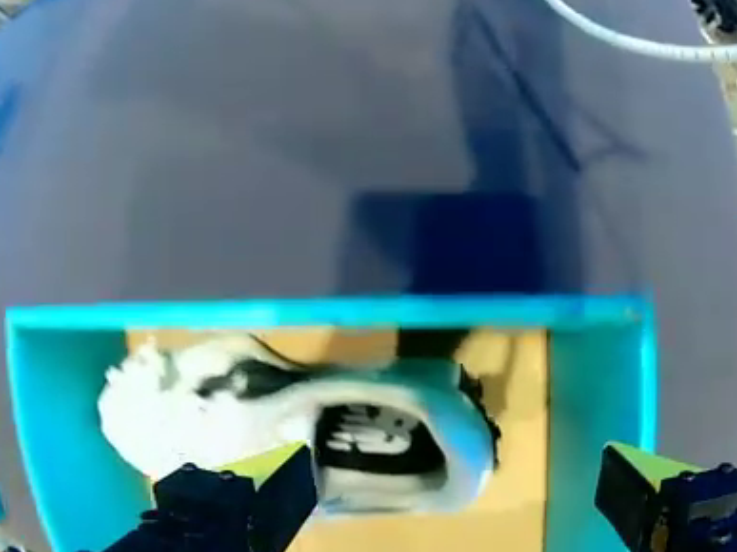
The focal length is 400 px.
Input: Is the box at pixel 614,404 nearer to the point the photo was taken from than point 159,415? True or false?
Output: true
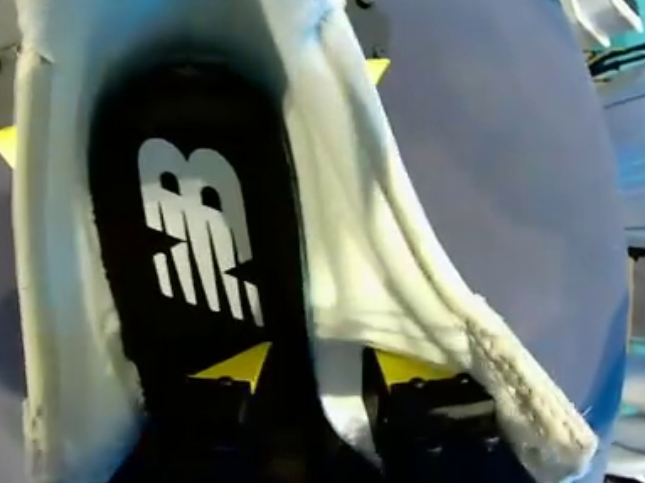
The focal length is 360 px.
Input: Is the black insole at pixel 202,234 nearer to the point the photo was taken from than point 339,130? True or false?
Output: false
